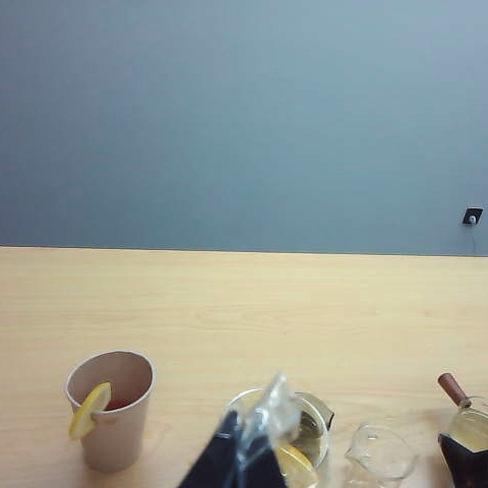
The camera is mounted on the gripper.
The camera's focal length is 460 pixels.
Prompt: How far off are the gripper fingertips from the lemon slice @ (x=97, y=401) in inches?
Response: The lemon slice @ (x=97, y=401) sits 13in from the gripper's fingertips.

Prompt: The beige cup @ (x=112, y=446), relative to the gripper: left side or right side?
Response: Relative to my fingers, the beige cup @ (x=112, y=446) is on my left.

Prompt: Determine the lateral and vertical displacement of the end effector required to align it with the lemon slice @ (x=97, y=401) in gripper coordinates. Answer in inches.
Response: The alignment correction needed for the lemon slice @ (x=97, y=401) in the end effector's frame is 6in left and 9in down.

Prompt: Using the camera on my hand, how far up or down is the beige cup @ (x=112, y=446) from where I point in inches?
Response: To bring the jaws onto the beige cup @ (x=112, y=446) vertically in the wrist view, the gripper should travel 11in down.

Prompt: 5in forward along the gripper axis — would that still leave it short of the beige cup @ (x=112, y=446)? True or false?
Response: True

